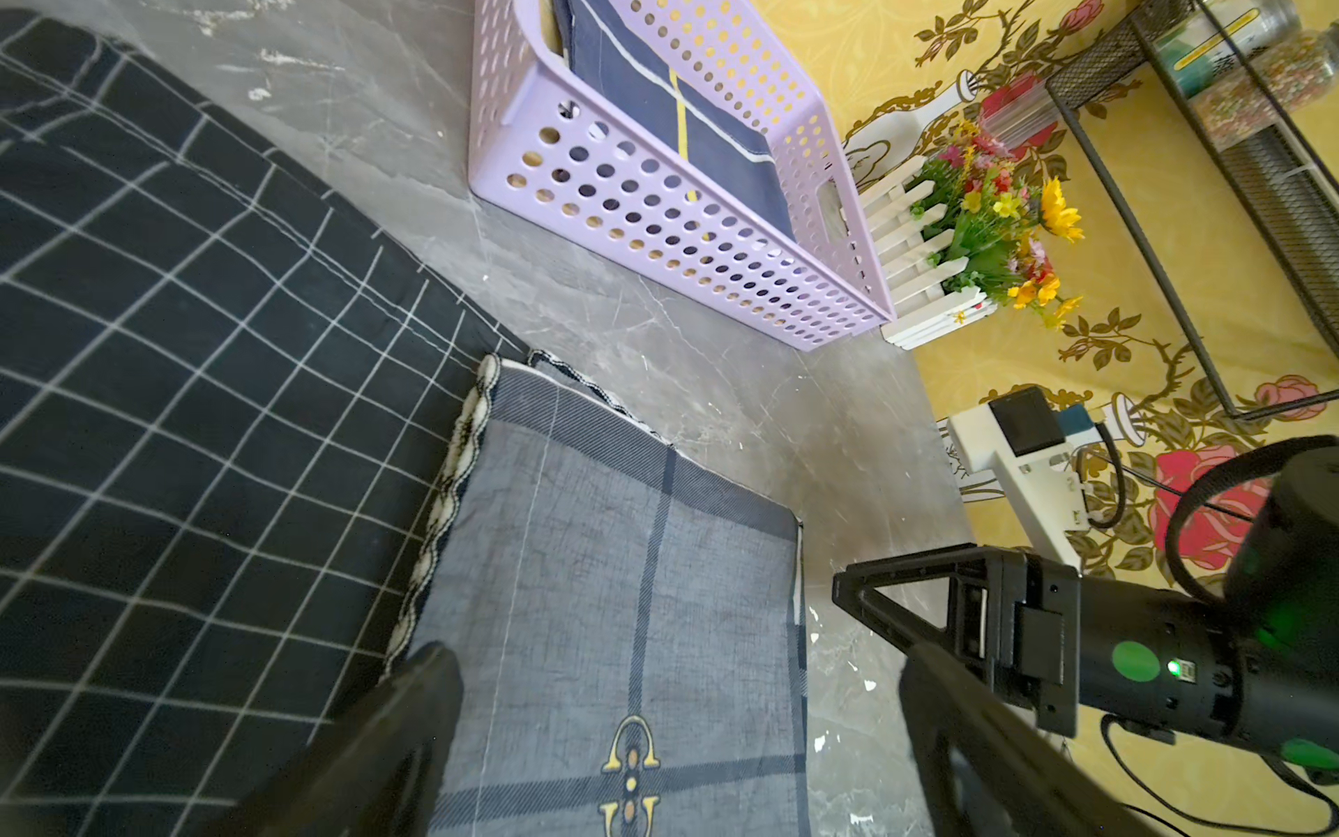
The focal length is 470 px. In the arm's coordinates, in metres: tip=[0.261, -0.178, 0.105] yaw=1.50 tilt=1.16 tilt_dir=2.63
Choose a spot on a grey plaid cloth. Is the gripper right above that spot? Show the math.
Grey plaid cloth: pixel (607, 573)
Spot straight below the gripper: (479, 676)
Offset right in the picture ≈ 0.049 m
Offset up in the picture ≈ 0.037 m
Picture right, in the arm's axes = (cos(yaw), sin(yaw)) = (cos(1.50), sin(1.50)) = (0.071, 0.997)
Picture up, in the arm's axes = (-sin(yaw), cos(yaw)) = (-0.997, 0.071)
Move = offset right × picture right + offset up × picture up = 0.049 × (0.071, 0.997) + 0.037 × (-0.997, 0.071) = (-0.033, 0.051) m
New position = tip + move = (0.261, -0.178) + (-0.033, 0.051) = (0.228, -0.127) m
Length of the move = √((-0.033)² + 0.051²) = 0.061 m
Lined up (within 0.02 m)? 0.061 ≥ 0.02, so no
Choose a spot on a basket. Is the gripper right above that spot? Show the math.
Basket: pixel (569, 164)
Spot straight below the gripper: (479, 676)
Offset right in the picture ≈ -0.015 m, ignoring height (the point only appears right of the landing spot because of the viewpoint)
Offset up in the picture ≈ 0.192 m
Picture right, in the arm's axes = (cos(yaw), sin(yaw)) = (cos(1.50), sin(1.50)) = (0.071, 0.997)
Picture up, in the arm's axes = (-sin(yaw), cos(yaw)) = (-0.997, 0.071)
Move = offset right × picture right + offset up × picture up = -0.015 × (0.071, 0.997) + 0.192 × (-0.997, 0.071) = (-0.192, -0.001) m
New position = tip + move = (0.261, -0.178) + (-0.192, -0.001) = (0.069, -0.179) m
Length of the move = √((-0.192)² + (-0.001)²) = 0.192 m
Lined up (within 0.02 m)? 0.192 ≥ 0.02, so no
